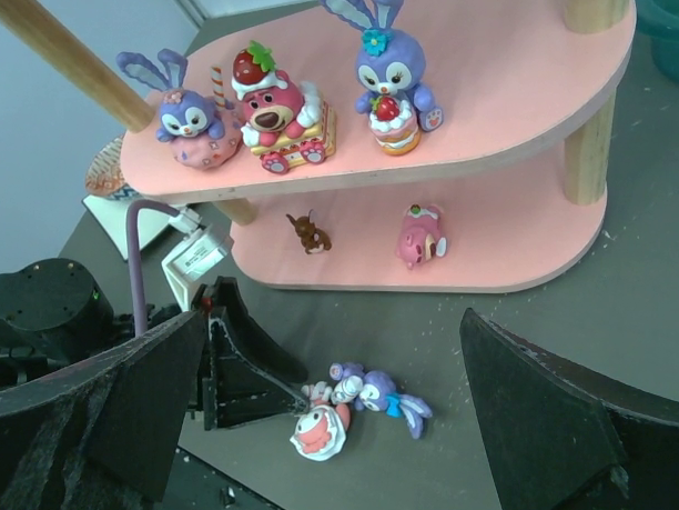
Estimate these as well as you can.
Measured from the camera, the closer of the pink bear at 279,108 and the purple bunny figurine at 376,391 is the pink bear.
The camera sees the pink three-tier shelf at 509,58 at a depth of 9.7 in.
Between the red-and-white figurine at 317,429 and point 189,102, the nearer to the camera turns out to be point 189,102.
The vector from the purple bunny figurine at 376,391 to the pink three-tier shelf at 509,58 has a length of 10.2 in.
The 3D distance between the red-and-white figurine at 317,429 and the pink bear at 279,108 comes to 10.0 in.
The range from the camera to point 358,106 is 9.6 in.
